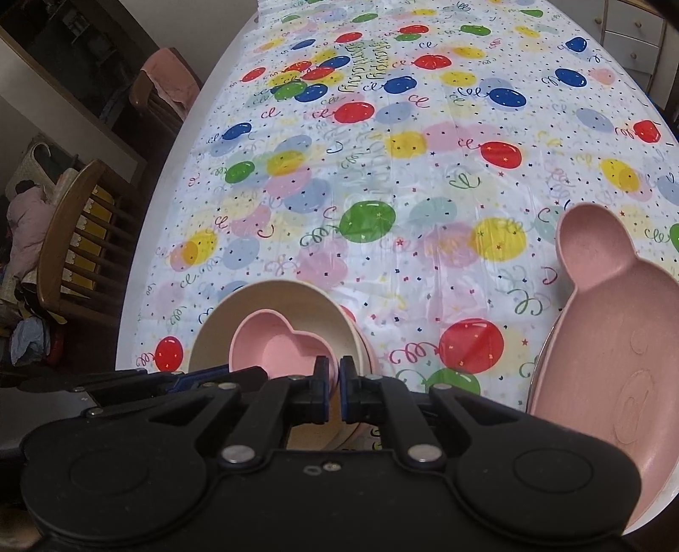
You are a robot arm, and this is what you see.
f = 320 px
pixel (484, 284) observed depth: 225 millimeters
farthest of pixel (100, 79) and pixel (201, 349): Pixel (100, 79)
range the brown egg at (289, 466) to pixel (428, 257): Brown egg not visible
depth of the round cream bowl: 174 millimeters
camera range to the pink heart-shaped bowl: 180 millimeters
